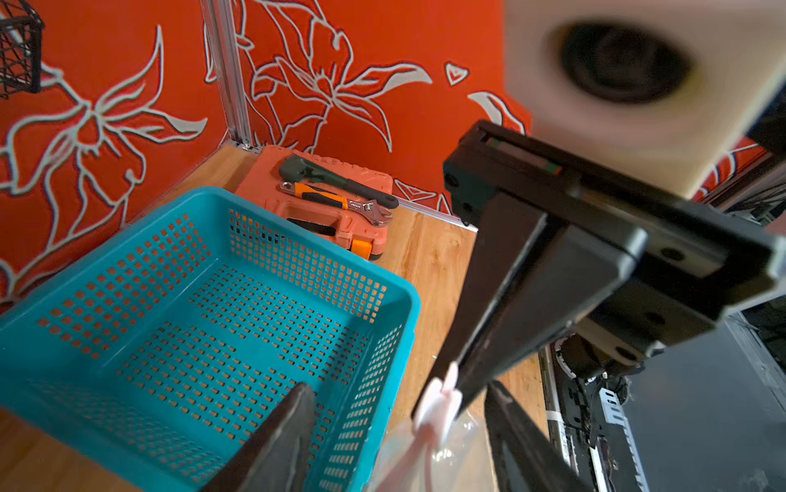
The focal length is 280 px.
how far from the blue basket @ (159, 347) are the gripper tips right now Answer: 402 mm
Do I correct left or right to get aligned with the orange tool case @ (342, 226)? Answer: left
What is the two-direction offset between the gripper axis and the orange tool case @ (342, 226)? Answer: left by 95 mm, down by 110 mm
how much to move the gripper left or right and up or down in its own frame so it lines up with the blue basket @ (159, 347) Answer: left by 302 mm, down by 186 mm
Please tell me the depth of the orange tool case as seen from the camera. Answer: 476 mm
